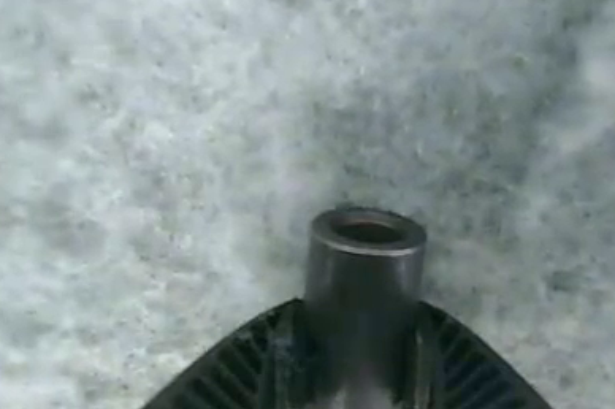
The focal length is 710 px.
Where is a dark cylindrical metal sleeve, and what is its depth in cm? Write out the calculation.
Position in the image: (365, 256)
Opposite edges: (305, 320), (410, 331)
Size in the image = √((410 - 305)² + (331 - 320)²) = 106 px
Physical size ≈ 1.7 cm
Distance = focal length · physical size / size in the image = 710 · 1.7 / 106 = 11.4 cm
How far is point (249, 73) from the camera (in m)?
0.118
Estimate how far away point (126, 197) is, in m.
0.125
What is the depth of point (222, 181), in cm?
12.4
